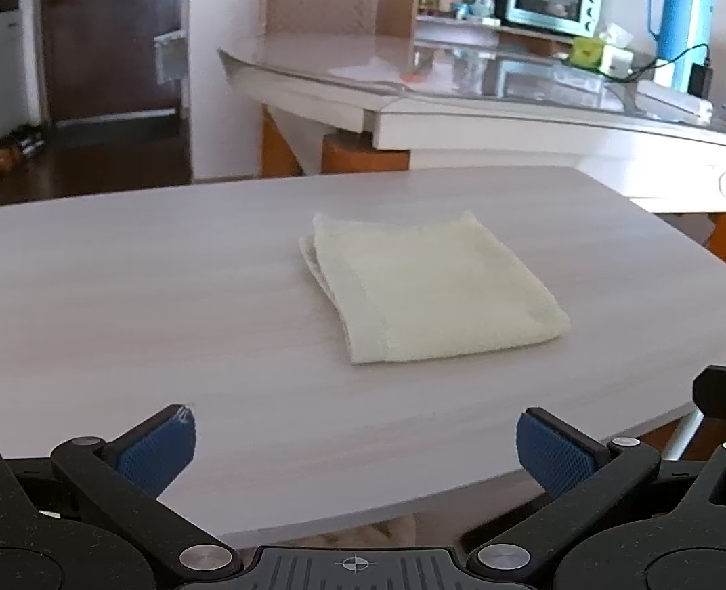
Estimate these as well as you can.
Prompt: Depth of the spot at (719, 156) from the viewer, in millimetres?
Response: Roughly 686 mm

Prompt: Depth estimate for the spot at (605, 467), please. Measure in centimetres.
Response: Roughly 9.2 cm

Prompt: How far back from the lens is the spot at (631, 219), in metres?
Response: Roughly 0.490 m

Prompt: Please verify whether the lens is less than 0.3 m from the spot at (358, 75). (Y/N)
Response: N

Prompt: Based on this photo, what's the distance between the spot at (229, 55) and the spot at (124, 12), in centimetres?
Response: Roughly 280.6 cm

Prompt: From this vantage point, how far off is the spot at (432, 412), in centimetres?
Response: Roughly 24.4 cm

